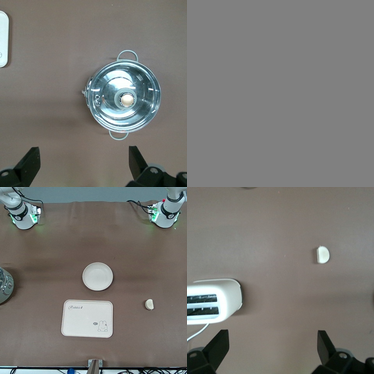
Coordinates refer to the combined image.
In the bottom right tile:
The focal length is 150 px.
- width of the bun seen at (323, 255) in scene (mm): 49
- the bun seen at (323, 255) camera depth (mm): 586
